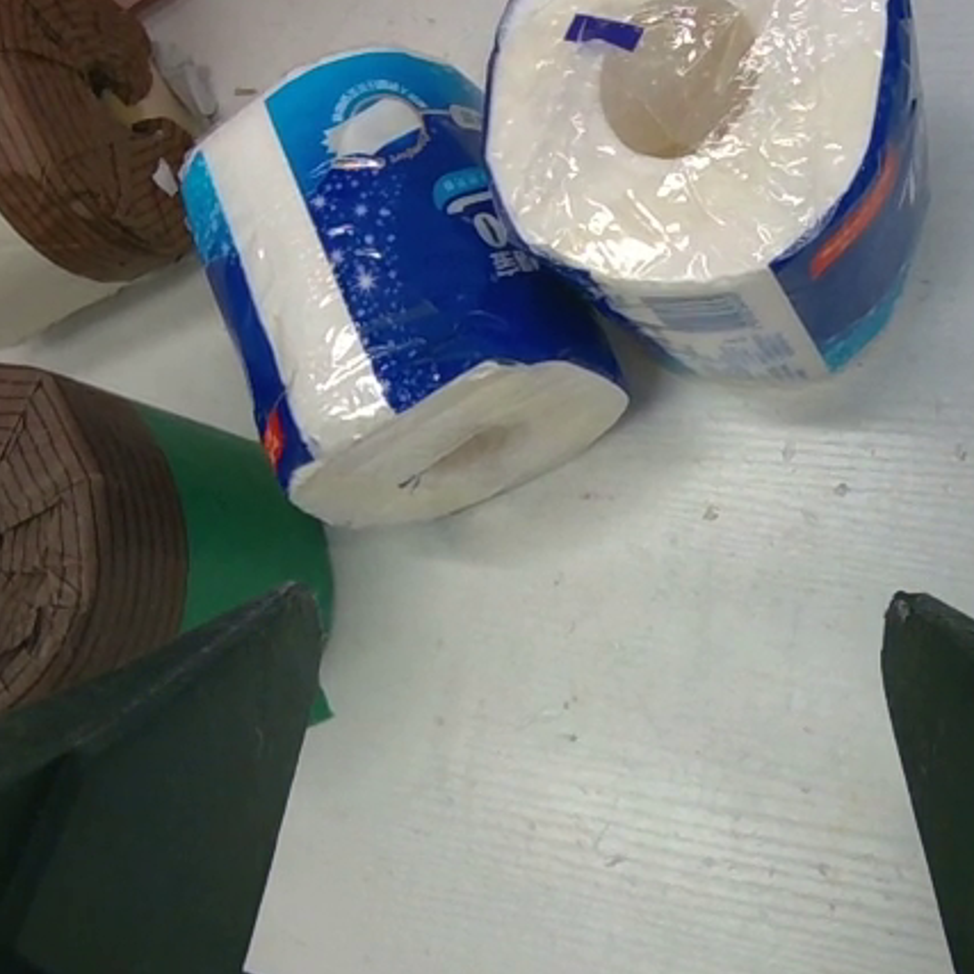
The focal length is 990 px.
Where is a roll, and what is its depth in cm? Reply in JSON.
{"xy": [427, 354], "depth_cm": 25.7}
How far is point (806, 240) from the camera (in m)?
0.217
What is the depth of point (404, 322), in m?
0.259
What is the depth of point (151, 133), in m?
0.390
